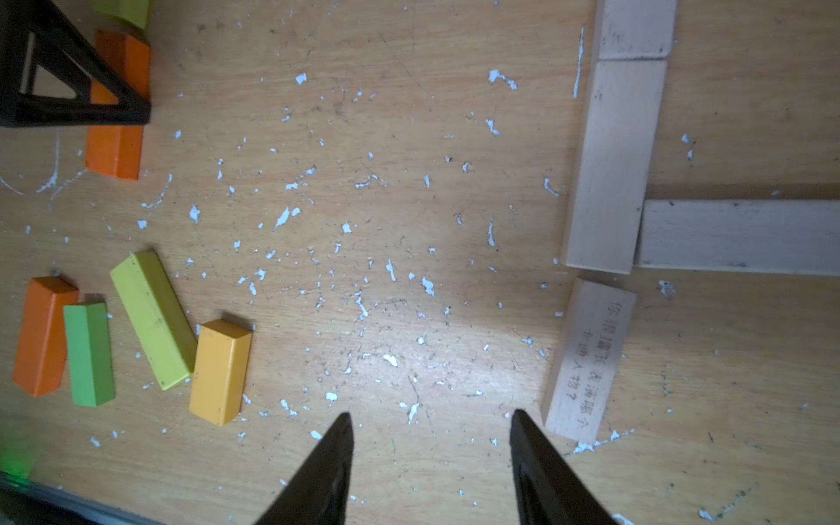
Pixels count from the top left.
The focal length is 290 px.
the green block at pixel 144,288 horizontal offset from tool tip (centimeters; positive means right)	-19.5
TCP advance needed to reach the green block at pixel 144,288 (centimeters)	11.0
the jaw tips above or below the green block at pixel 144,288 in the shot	below
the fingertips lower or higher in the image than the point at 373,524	higher
